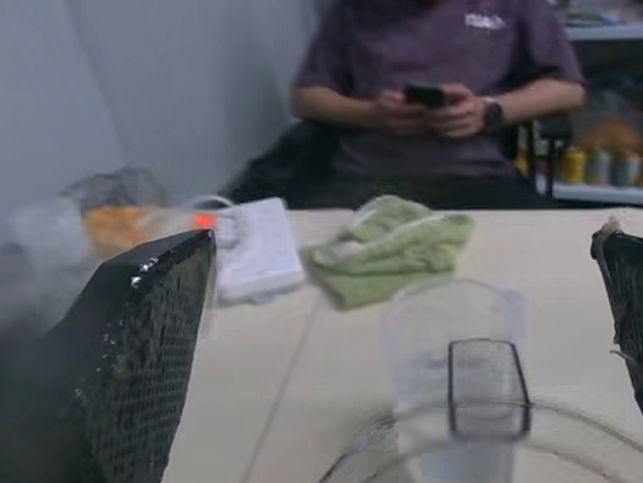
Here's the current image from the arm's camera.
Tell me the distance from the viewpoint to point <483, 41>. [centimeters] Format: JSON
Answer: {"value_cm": 102.5}
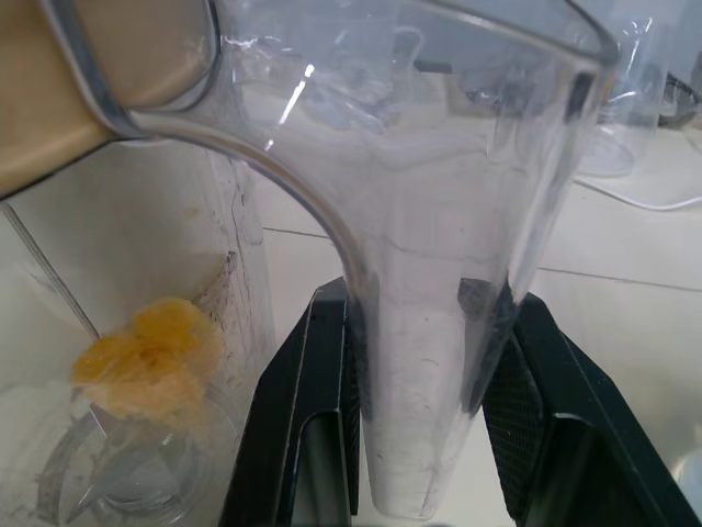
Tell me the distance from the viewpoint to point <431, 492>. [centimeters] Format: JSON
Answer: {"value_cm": 9.5}
